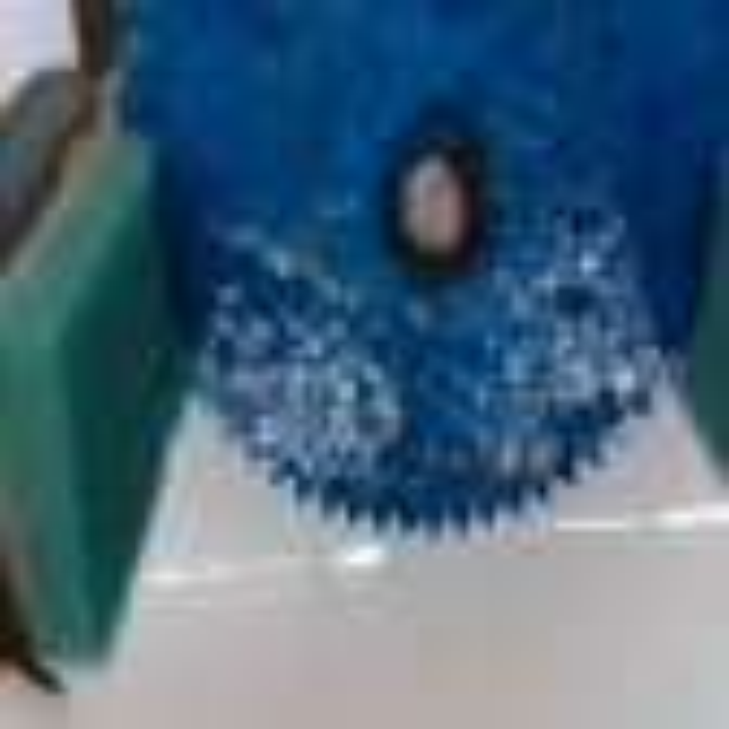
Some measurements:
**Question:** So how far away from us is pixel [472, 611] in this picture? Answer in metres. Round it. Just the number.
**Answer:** 0.28

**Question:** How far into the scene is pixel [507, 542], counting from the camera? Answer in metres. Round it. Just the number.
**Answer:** 0.27

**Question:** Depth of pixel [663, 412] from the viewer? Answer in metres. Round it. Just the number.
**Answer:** 0.26

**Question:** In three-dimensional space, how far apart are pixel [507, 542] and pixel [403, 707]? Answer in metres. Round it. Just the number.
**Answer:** 0.10

